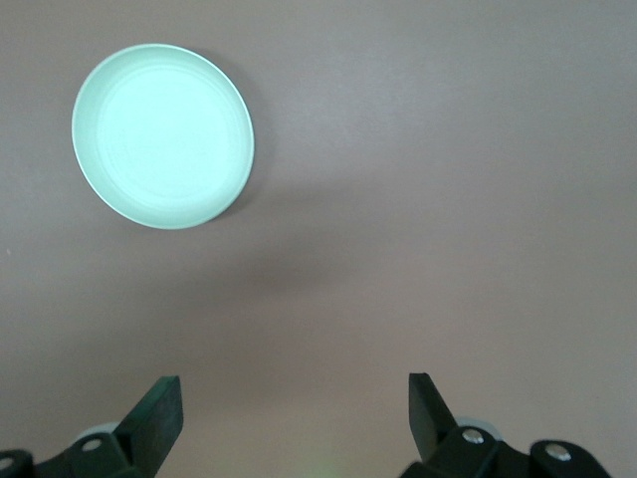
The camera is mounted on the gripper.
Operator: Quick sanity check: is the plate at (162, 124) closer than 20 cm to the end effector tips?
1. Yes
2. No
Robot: 2
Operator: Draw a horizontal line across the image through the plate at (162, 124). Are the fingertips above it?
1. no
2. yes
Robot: 1
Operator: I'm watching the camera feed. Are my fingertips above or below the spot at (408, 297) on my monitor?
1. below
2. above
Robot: 1
